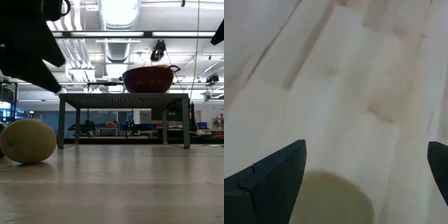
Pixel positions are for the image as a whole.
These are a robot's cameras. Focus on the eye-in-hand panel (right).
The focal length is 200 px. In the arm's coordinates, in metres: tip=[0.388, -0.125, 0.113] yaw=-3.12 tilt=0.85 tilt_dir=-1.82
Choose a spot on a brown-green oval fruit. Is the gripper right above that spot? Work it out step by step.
Brown-green oval fruit: pixel (334, 199)
Spot straight below the gripper: (331, 177)
Offset right in the picture ≈ 0.003 m
Offset up in the picture ≈ -0.020 m
Picture right, in the arm's axes = (cos(yaw), sin(yaw)) = (cos(-3.12), sin(-3.12)) = (-1.000, -0.022)
Picture up, in the arm's axes = (-sin(yaw), cos(yaw)) = (0.022, -1.000)
Move = offset right * picture right + offset up * picture up = 0.003 * (-1.000, -0.022) + (-0.020) * (0.022, -1.000) = (-0.003, 0.020) m
Goal = tip + move = (0.388, -0.125) + (-0.003, 0.020) = (0.385, -0.105) m
Length of the move = sqrt((-0.003)^2 + 0.020^2) = 0.02022 m
Lined up (within 0.02 m)? 0.02022 >= 0.02, so no
